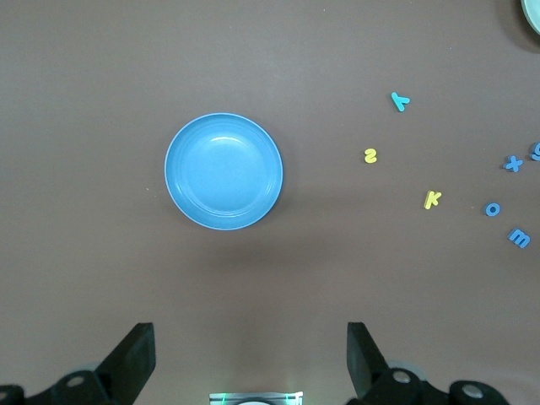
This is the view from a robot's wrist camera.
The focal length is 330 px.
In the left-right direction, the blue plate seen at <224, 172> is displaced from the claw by 73 millimeters to the left.
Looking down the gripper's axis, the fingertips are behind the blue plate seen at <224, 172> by 408 millimeters.
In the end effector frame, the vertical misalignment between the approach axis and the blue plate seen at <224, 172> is 85 millimeters up.
